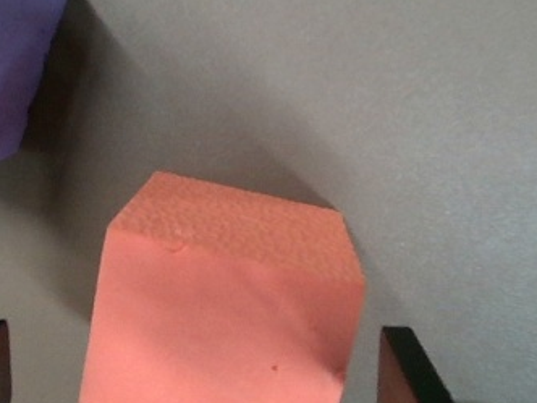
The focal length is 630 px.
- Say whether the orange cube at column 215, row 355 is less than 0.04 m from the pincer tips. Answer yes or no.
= Yes.
